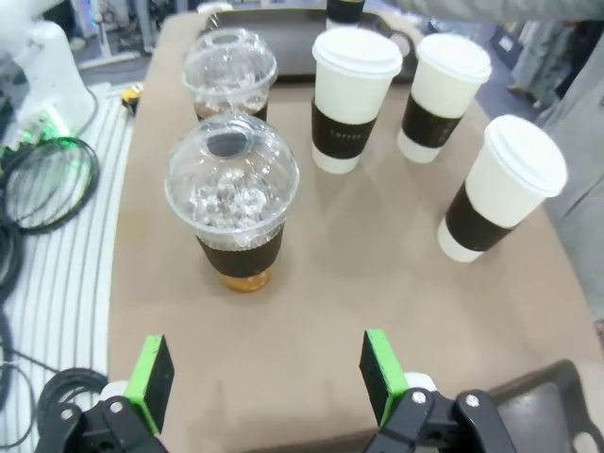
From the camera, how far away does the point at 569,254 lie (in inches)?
17.03

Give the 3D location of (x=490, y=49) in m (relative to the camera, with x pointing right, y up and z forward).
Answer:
(1.851, 1.825, 2.663)

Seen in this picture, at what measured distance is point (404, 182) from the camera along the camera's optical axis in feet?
1.402

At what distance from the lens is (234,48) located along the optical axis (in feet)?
0.863

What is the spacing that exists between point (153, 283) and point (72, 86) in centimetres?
53.7

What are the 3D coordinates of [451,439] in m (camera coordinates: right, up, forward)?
(0.049, -0.068, 0.092)

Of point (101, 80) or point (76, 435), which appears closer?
point (76, 435)

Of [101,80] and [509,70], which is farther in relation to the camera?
[509,70]

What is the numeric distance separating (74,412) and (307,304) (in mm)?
267

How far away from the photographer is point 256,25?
0.614 m

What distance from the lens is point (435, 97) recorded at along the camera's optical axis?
35.2 cm

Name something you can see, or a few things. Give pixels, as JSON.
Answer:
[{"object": "clear cup", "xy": [231, 198]}]

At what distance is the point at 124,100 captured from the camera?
2.078 ft

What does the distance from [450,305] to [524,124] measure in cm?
20.3

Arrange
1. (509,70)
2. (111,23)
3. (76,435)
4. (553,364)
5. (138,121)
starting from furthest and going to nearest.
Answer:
(509,70) → (111,23) → (138,121) → (553,364) → (76,435)

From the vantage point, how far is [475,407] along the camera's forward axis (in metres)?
0.090

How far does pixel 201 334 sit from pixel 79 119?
0.601 metres

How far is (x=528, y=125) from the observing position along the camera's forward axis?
26.2 cm
